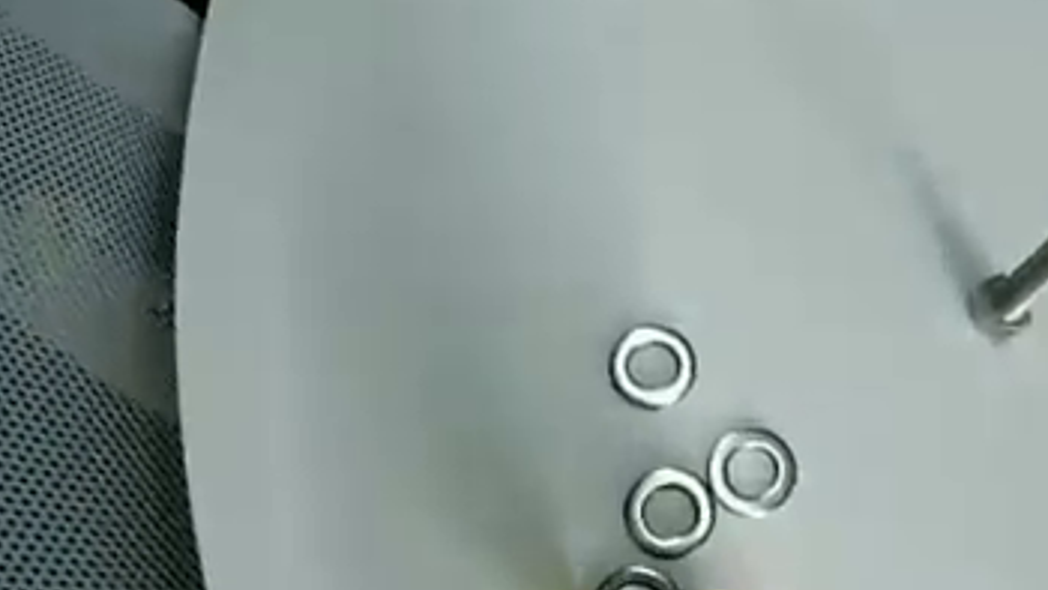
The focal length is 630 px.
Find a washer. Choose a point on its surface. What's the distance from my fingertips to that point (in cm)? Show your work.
Where the fingertips would meet: at (666, 579), depth ≈ 12.8 cm
Washer: at (747, 438), depth ≈ 13.3 cm
Forward = object depth − fingertip depth = 13.3 − 12.8 = 0.5 cm
Right of the fingertips ≈ 1.7 cm
Down from the fingertips ≈ -3.0 cm
Distance = √(forward² + right² + down²) = √(0.5² + 1.7² + (-3.0)²) = 3.5 cm
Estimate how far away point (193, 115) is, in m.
0.183
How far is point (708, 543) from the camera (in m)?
0.126
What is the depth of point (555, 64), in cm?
17.5
